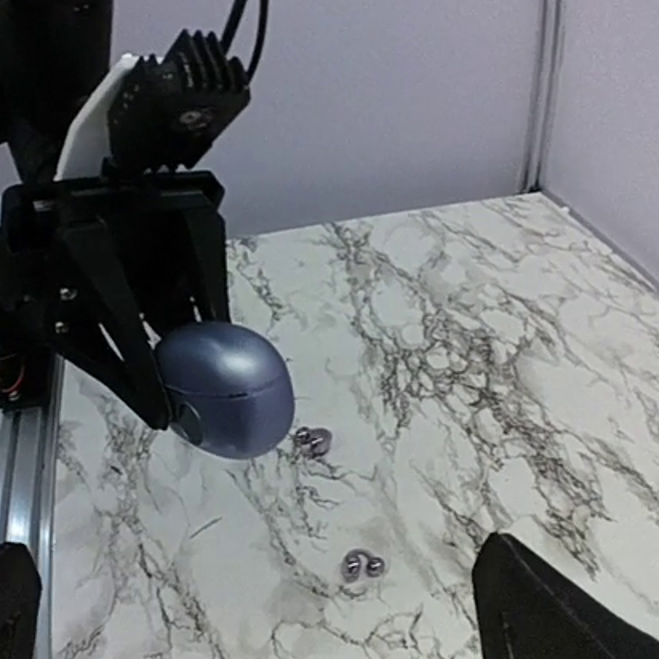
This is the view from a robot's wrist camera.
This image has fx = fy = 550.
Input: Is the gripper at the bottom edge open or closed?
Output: It is open, with its two dark fingers spread wide apart.
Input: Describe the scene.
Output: A black robotic gripper on the left holds a rounded, shiny blue-grey case above a marble-patterned surface. Two small shiny earbud-like objects lie on the surface, and two dark fingers show at the bottom edges. Plain pale walls stand behind.
Input: Hey, how wide's the case at column 223, row 389 (cm)? Return JSON.
Output: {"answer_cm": 4.2}
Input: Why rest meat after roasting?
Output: Resting lets the juices settle so the meat stays moist when cut.
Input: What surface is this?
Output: It is a white surface with a dark-veined marble pattern.
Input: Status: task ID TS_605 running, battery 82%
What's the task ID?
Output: TS_605
